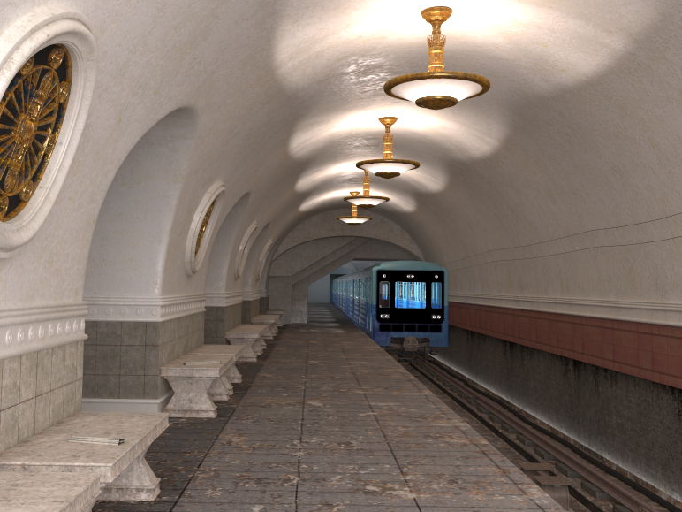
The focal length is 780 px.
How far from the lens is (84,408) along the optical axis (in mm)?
7887

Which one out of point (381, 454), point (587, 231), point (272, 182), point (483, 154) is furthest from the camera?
point (272, 182)

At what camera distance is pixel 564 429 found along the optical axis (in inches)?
515

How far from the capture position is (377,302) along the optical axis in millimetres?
22235

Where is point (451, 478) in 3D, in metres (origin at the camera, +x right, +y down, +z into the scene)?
(0.79, 1.58, 5.70)

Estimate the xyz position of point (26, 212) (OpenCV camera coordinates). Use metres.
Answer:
(-1.59, -0.22, 3.89)

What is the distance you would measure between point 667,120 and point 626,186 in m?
1.76

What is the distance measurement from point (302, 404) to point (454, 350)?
14357 millimetres

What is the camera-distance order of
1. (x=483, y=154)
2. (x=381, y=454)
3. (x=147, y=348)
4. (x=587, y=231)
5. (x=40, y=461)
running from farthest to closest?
(x=483, y=154)
(x=587, y=231)
(x=147, y=348)
(x=381, y=454)
(x=40, y=461)

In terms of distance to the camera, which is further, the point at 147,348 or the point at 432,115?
the point at 432,115

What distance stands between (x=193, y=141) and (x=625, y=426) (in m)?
6.93

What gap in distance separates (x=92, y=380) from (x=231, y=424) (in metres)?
1.51

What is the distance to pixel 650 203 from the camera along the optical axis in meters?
8.96

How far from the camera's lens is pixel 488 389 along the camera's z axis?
719 inches

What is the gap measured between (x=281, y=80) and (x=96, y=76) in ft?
13.2

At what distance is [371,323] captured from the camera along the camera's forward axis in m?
22.4

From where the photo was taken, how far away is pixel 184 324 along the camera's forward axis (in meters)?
9.48

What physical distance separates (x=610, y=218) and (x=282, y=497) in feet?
22.0

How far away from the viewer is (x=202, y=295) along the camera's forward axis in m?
11.0

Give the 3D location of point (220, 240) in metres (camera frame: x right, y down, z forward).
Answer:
(-2.14, -0.27, 13.83)

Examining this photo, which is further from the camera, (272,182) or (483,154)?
(272,182)

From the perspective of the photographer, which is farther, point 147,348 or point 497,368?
point 497,368

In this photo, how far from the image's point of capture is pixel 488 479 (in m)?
5.70
